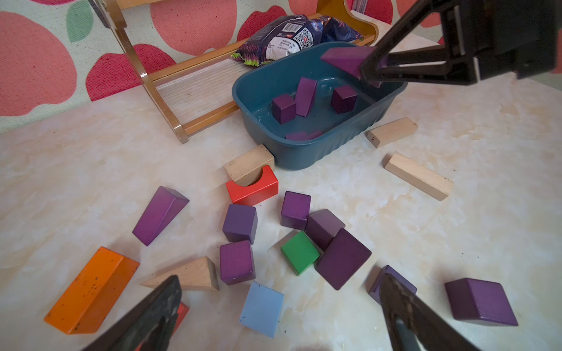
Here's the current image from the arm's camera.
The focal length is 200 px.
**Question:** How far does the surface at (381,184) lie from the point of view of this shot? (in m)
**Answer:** 0.264 m or so.

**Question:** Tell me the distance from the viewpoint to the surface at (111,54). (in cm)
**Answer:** I'd say 38.0 cm.

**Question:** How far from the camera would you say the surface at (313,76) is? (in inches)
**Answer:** 14.0 in from the camera.

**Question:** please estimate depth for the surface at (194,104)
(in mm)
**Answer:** It's roughly 361 mm from the lens.

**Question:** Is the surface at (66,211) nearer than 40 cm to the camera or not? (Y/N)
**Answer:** Y

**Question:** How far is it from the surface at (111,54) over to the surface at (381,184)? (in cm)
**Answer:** Approximately 52.6 cm.

